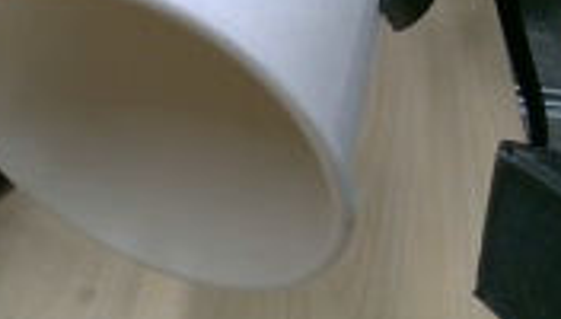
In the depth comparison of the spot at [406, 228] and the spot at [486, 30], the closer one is the spot at [406, 228].
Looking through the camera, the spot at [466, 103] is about 32.2 cm away.
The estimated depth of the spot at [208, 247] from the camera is 15.5 cm.
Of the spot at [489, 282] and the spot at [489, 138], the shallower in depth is the spot at [489, 282].
